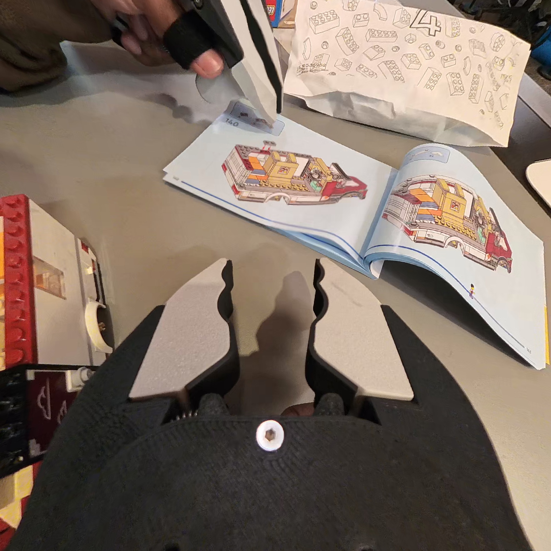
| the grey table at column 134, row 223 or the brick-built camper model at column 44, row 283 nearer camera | the brick-built camper model |
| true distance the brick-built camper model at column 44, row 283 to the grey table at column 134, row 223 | 8.5 cm |
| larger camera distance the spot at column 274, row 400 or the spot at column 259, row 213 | the spot at column 259, row 213 |
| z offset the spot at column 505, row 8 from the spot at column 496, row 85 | 246.2 cm |
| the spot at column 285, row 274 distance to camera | 17.8 cm |
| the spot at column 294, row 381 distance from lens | 15.0 cm |
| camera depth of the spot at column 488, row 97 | 24.4 cm |
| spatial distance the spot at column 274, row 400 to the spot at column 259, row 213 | 13.9 cm |
